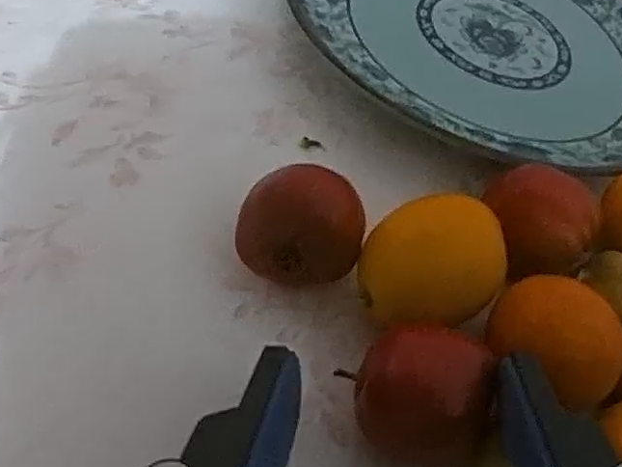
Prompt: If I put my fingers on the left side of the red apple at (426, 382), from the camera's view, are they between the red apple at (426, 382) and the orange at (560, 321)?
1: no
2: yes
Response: 1: no

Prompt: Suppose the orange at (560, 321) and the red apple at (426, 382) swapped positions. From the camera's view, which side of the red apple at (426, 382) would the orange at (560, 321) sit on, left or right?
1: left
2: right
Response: 1: left

